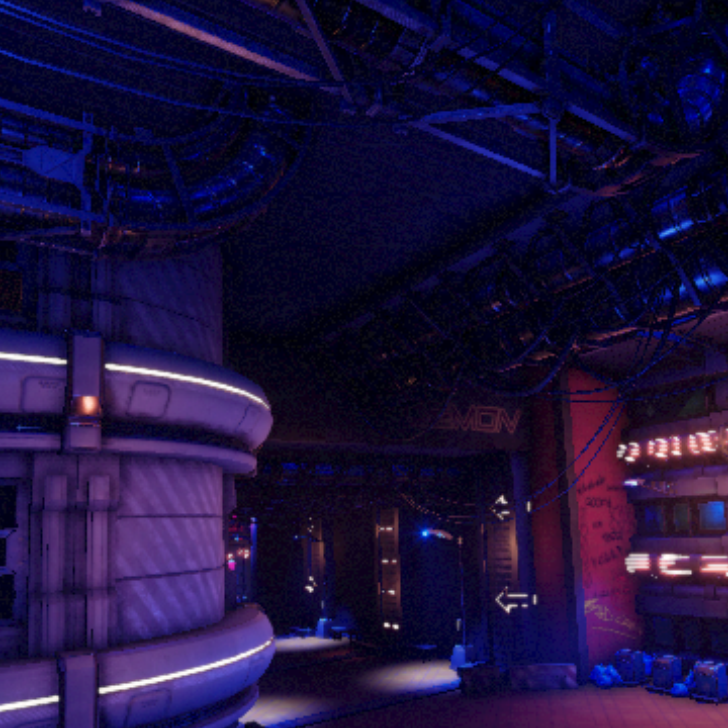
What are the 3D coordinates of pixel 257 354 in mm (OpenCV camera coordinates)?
(-3273, -152, 21475)

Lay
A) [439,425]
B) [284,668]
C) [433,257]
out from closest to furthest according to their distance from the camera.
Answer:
[433,257] < [439,425] < [284,668]

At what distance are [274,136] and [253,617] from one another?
860 cm

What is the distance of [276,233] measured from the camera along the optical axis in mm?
14668

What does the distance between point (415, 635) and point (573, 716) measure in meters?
13.8

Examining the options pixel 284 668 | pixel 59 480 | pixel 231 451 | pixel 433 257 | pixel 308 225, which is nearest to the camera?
pixel 59 480

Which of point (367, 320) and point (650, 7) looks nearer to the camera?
point (650, 7)

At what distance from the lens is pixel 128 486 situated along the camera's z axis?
11.0m

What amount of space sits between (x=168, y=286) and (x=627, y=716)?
18180 mm

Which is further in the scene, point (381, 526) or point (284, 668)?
point (381, 526)

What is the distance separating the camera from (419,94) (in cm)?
1019

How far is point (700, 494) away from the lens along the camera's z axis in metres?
23.5

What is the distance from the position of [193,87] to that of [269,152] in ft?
4.59

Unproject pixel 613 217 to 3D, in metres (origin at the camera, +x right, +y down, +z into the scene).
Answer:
(5.13, -2.92, 13.15)

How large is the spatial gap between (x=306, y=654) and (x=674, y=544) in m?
19.3

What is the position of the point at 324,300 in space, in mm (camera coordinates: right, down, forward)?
(-989, -1652, 18641)

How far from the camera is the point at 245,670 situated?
1099cm

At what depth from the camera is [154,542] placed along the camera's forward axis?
1110 cm

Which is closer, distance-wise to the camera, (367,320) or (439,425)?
(367,320)

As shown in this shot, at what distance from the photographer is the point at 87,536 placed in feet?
33.8

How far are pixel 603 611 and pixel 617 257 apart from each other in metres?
17.2

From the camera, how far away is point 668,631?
24500 mm

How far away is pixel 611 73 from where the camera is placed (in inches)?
304
